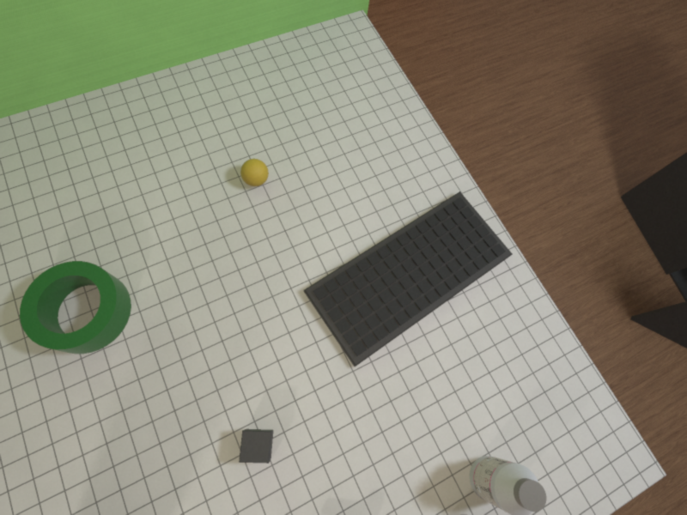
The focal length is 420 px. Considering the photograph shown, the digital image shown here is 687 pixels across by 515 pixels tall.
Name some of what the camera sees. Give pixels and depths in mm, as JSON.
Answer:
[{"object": "ball", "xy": [254, 172], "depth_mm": 625}, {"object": "keyboard", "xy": [405, 276], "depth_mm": 613}, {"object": "bottle", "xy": [507, 486], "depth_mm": 461}]

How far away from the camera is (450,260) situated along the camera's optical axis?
0.631 metres

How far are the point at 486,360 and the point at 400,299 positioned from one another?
15.1 centimetres

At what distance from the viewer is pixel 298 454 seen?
53.7 cm

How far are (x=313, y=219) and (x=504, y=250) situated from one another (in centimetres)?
29.9

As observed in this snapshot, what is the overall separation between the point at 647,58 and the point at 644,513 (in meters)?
1.892

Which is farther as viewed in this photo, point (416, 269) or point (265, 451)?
point (416, 269)

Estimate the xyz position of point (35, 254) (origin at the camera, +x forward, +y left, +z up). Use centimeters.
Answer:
(59.6, 44.2, 0.4)

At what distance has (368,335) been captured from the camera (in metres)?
0.580

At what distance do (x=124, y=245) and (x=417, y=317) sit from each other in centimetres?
44.1

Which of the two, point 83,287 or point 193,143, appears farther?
point 193,143

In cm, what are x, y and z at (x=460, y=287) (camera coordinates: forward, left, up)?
(61.8, -17.4, -4.4)

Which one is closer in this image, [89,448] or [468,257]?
[89,448]

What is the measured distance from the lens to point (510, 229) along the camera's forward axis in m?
1.567

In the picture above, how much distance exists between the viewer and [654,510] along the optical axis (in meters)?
1.281

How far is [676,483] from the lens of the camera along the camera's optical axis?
131.2 cm

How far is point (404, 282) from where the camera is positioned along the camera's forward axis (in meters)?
0.610

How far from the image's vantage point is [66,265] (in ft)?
1.793
